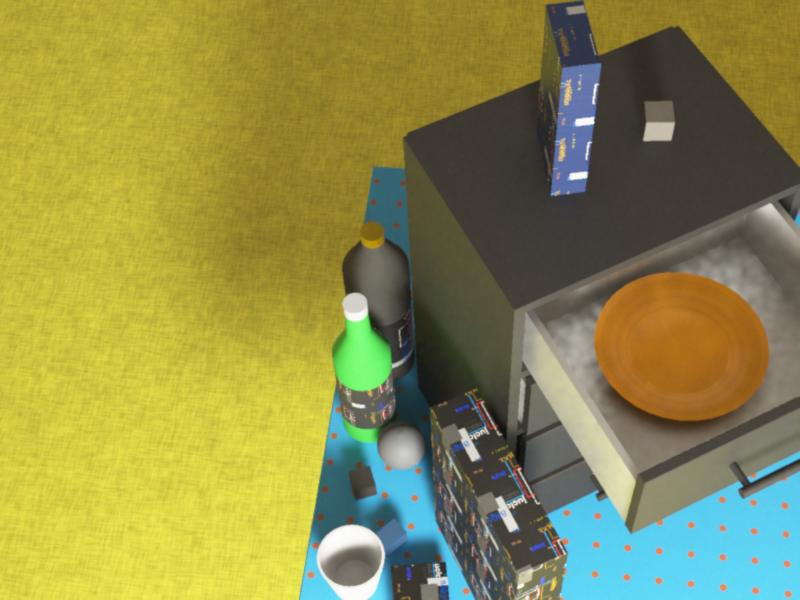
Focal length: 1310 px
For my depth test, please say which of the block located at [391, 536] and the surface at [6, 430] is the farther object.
The surface at [6, 430]
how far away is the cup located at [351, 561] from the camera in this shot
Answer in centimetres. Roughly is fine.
173 cm
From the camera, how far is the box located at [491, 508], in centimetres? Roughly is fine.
142 cm
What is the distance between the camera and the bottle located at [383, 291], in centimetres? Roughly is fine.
168 cm
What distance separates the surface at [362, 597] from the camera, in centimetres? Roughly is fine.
169 cm
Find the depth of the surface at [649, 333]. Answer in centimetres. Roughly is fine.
141 cm
